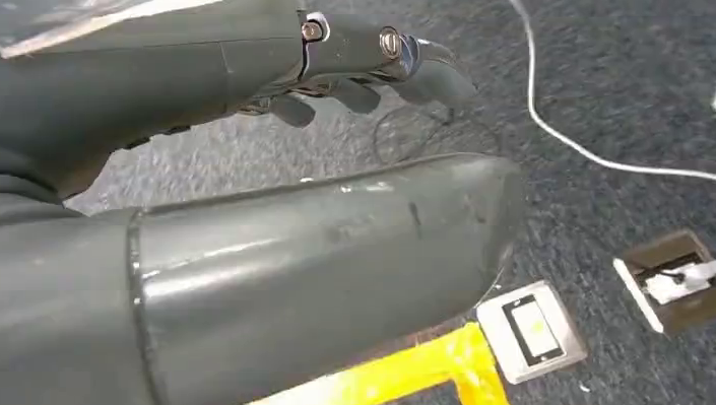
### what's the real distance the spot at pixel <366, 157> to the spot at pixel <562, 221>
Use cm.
29.7 cm

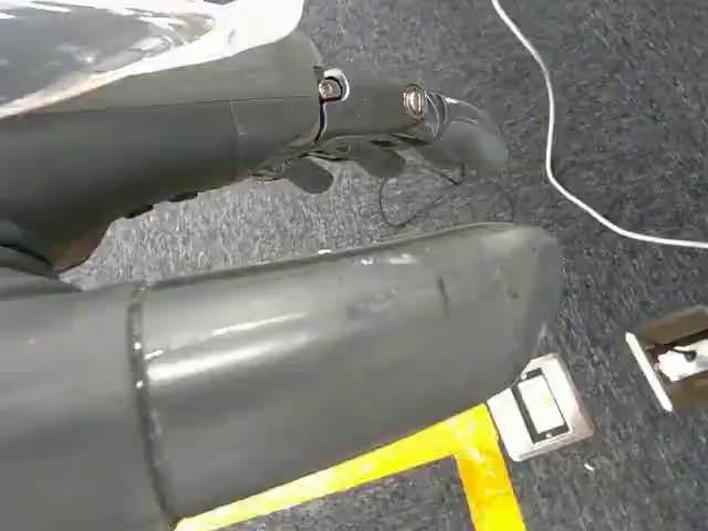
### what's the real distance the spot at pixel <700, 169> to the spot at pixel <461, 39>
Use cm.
42.5 cm

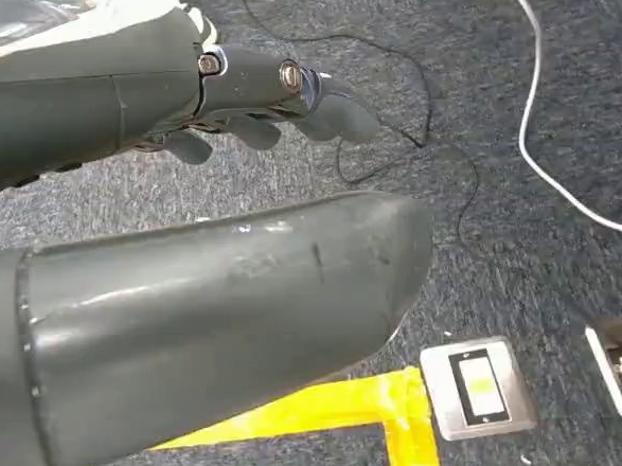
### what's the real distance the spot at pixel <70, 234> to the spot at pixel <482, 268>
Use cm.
58.4 cm

